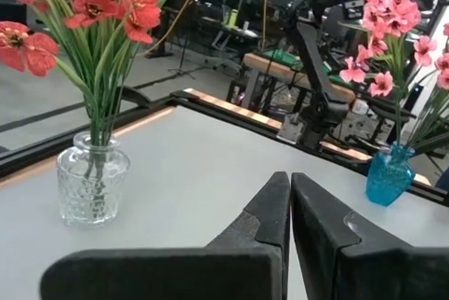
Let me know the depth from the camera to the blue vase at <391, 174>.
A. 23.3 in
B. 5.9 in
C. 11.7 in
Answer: A
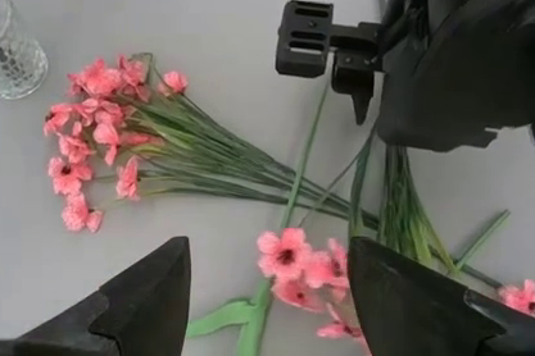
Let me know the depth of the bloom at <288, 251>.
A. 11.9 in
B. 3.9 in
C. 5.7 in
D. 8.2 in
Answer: A
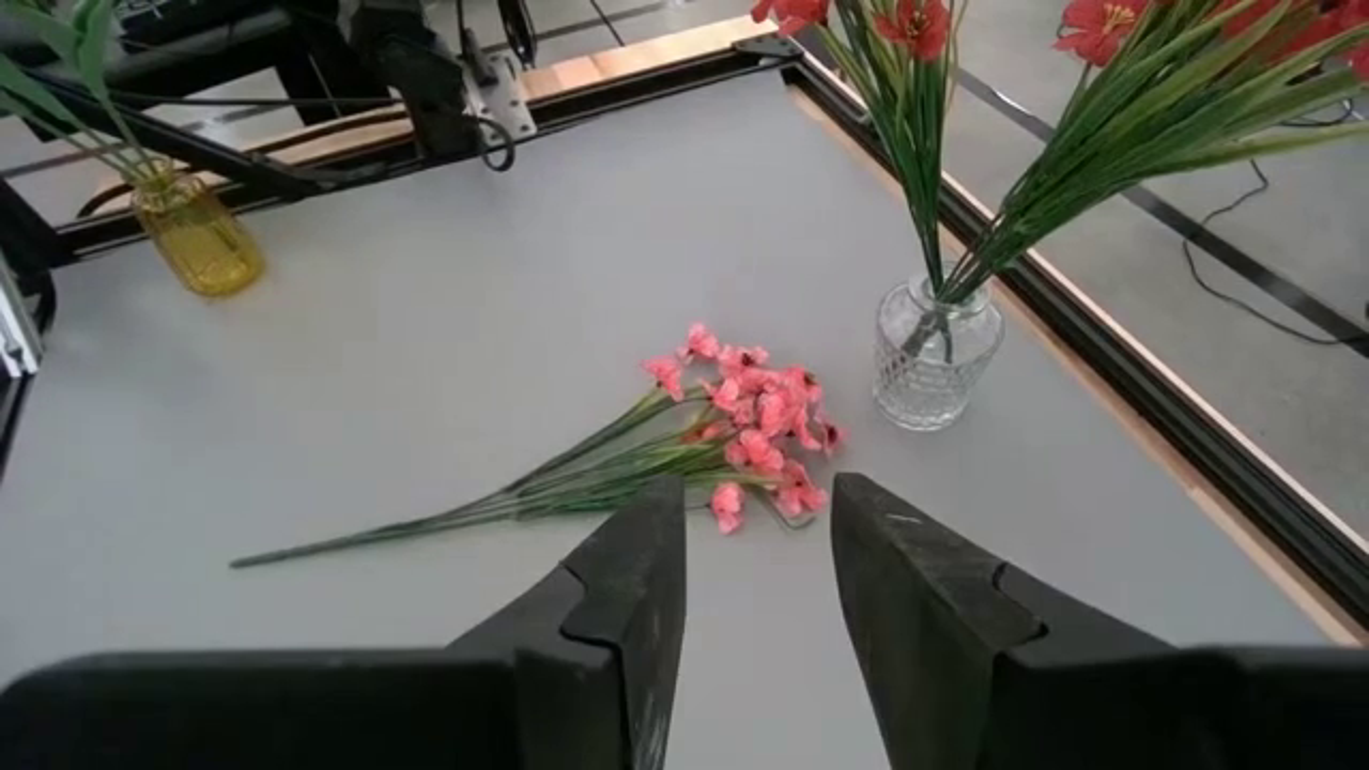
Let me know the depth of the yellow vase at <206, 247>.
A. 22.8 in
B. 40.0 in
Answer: A
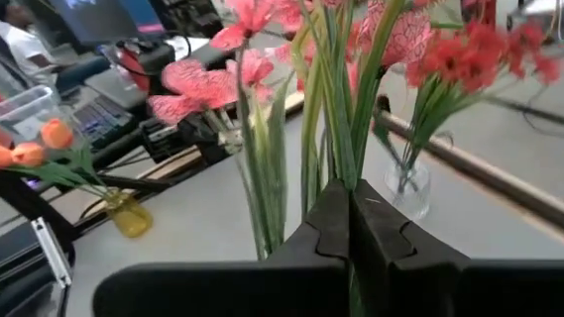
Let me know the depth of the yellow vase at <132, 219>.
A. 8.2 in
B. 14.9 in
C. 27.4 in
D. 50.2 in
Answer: C
